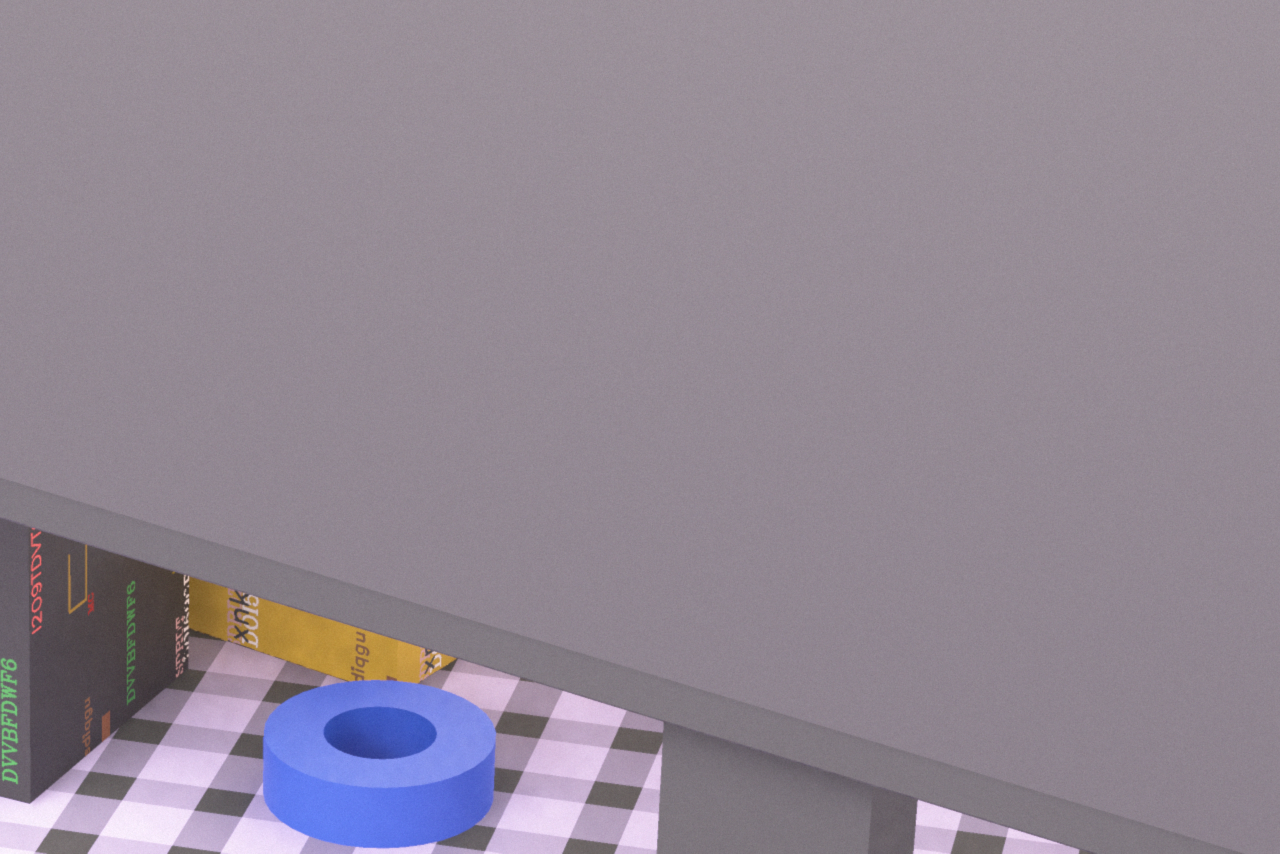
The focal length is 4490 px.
**Question:** Guess how far pixel (1221, 437) is from the lens.
**Answer:** 36.9 in

**Question:** Range to pixel (592, 653)?
**Answer:** 40.9 in

**Question:** Checking: how far is pixel (306, 820) from my camera right now?
**Answer:** 49.0 in

